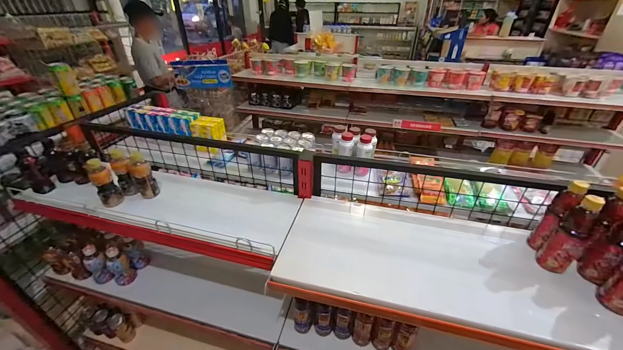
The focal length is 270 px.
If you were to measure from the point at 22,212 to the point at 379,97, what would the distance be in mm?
1991

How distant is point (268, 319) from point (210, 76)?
1569 mm

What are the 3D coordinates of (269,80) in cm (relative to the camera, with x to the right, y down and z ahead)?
(-31.1, -71.2, 198.9)

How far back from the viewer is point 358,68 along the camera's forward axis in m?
2.04

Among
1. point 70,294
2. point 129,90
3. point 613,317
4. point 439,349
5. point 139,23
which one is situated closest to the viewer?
point 613,317

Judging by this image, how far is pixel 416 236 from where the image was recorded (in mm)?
758

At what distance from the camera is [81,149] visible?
84.7 centimetres

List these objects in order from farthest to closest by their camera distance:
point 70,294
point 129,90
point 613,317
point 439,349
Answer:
point 129,90 → point 70,294 → point 439,349 → point 613,317

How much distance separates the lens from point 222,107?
2003 millimetres

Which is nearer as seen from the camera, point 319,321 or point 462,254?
point 462,254

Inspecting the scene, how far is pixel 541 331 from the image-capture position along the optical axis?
0.49m

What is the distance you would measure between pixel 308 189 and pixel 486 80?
64.45 inches

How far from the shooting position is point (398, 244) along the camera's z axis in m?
0.76

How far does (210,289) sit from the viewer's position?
1.13 metres

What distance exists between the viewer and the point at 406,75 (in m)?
1.80

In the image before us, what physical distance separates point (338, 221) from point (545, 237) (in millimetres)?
497

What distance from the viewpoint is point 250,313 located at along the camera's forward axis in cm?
119.8

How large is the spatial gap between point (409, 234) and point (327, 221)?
0.24 metres

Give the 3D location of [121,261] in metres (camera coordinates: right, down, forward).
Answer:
(-0.617, 0.282, 0.861)

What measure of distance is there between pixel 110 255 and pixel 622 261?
4.208ft

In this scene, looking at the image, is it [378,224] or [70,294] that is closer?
[378,224]

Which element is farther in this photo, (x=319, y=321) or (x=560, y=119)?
(x=560, y=119)

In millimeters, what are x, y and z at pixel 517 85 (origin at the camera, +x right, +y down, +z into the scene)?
(1262, -547, 1629)
